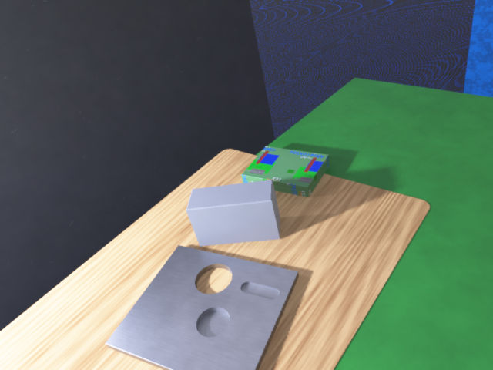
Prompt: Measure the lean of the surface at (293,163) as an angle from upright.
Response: about 90°

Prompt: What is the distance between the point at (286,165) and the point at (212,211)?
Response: about 0.19 meters

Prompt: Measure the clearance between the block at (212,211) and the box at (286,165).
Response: about 0.06 meters

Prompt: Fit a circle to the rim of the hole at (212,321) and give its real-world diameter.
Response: about 0.04 meters

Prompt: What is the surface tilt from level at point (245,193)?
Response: about 0°

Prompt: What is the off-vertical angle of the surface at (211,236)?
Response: about 0°

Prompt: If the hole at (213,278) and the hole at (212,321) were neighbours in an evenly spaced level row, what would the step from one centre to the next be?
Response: about 0.07 meters

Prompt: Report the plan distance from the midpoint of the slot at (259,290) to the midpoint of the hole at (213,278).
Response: about 0.07 meters

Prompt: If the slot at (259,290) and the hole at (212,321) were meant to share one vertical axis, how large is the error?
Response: about 0.07 meters

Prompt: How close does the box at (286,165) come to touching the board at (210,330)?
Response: about 0.16 meters

